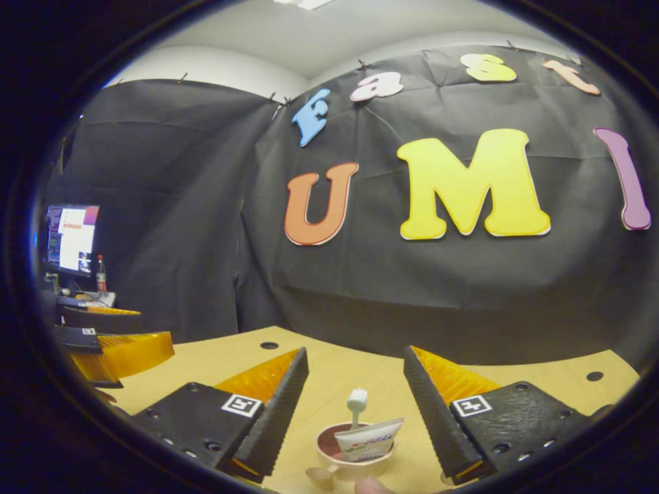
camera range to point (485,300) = 34.8 centimetres
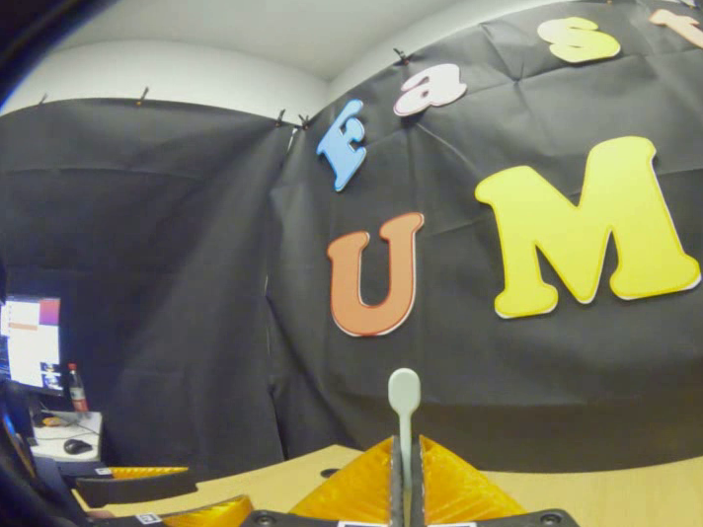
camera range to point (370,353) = 70.9 centimetres
